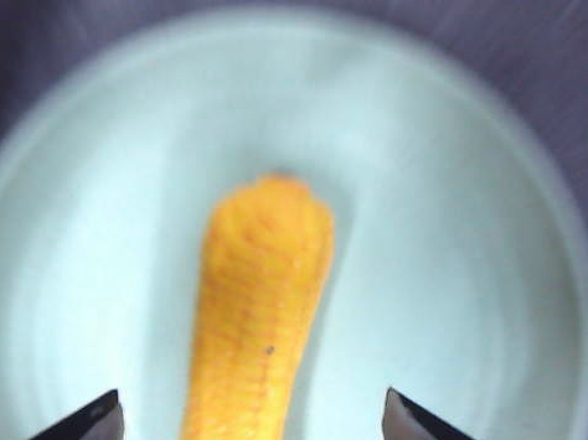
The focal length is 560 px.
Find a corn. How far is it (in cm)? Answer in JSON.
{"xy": [268, 242], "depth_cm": 15.4}
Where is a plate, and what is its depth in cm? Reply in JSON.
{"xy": [462, 296], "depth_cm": 19.3}
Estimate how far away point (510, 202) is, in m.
0.18
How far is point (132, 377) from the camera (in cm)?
19.4
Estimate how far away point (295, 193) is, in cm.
15.7
